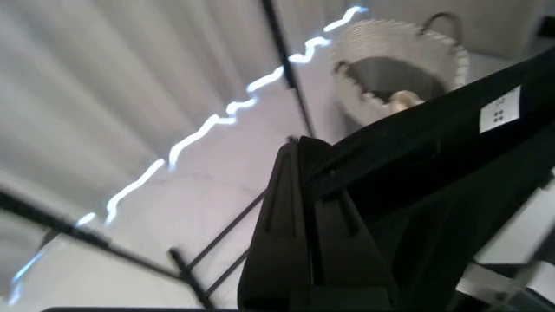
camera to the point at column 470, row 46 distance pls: 1.35m.
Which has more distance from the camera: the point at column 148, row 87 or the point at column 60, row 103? The point at column 148, row 87.
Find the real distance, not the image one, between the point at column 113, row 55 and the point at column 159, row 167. 0.61m.
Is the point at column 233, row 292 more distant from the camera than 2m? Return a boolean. False
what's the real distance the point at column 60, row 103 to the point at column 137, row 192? 0.55m.
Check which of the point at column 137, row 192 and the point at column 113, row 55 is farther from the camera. The point at column 137, row 192.
